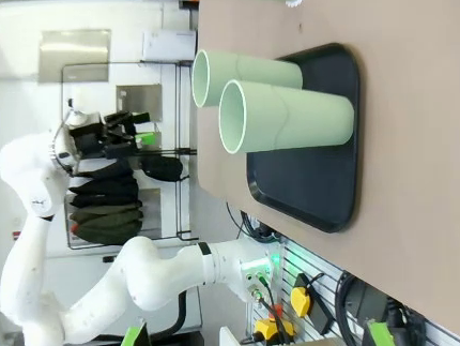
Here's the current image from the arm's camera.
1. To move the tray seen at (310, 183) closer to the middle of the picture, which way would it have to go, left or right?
Left
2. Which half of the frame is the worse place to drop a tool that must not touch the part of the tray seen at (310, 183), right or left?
Right
